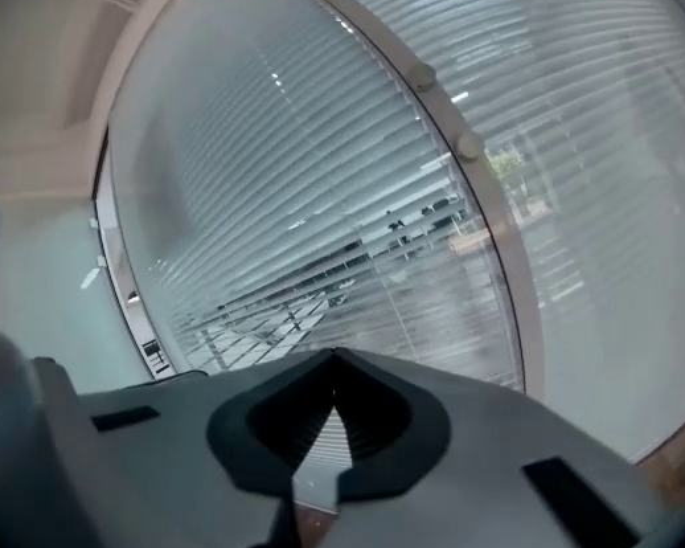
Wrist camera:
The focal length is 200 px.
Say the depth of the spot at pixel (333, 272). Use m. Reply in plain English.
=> From the look of it, the spot at pixel (333, 272) is 0.31 m from the camera.
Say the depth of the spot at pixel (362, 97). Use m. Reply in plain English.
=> From the look of it, the spot at pixel (362, 97) is 0.22 m from the camera.
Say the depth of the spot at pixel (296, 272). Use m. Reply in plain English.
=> From the look of it, the spot at pixel (296, 272) is 0.33 m from the camera.
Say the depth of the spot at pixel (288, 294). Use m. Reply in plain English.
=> From the look of it, the spot at pixel (288, 294) is 0.35 m from the camera.
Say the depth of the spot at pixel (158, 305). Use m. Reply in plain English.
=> From the look of it, the spot at pixel (158, 305) is 0.61 m from the camera.
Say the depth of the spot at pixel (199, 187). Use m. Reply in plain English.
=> From the look of it, the spot at pixel (199, 187) is 0.37 m from the camera.
